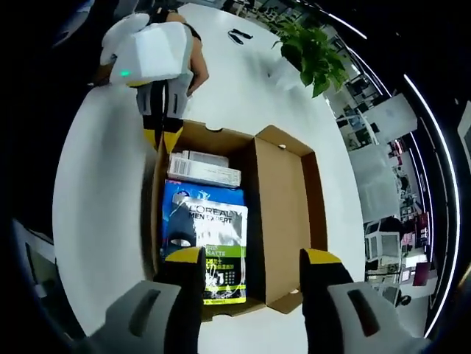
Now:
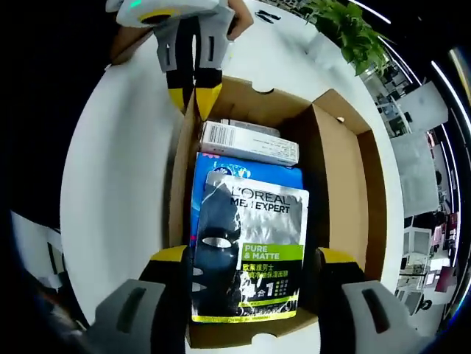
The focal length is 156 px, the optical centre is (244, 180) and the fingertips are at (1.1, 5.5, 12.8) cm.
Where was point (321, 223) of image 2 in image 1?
[257, 230]
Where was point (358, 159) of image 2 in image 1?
[299, 177]
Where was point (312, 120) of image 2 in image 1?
[253, 151]
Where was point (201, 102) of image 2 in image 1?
[167, 141]
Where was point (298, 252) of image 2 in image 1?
[241, 251]
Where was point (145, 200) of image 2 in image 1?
[127, 212]
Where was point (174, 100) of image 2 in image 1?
[148, 137]
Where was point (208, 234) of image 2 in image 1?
[174, 237]
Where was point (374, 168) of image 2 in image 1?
[315, 185]
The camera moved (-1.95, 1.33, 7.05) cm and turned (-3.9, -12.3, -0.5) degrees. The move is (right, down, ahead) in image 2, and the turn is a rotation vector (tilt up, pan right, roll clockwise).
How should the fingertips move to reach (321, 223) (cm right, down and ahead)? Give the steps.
In image 1: (257, 230)
Lens distortion: too large to triangulate
Depth by eye ≈ 16.0 cm
Right of the camera ≈ 9.0 cm
Down from the camera ≈ 5.1 cm
From the fingertips = (right, down, depth) - fingertips = (9.0, 5.1, 16.0) - (1.1, 5.5, 12.8) = (7.9, -0.4, 3.2) cm
Would the fingertips close on that exact spot? no
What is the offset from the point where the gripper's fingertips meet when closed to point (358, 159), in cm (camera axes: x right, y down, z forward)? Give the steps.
In image 1: (299, 177)
Lens distortion: too large to triangulate
Depth by eye ≈ 22.8 cm
Right of the camera ≈ 20.8 cm
Down from the camera ≈ -3.7 cm
From the fingertips = (right, down, depth) - fingertips = (20.8, -3.7, 22.8) - (1.1, 5.5, 12.8) = (19.7, -9.2, 10.0) cm
Would the fingertips close on that exact spot? no
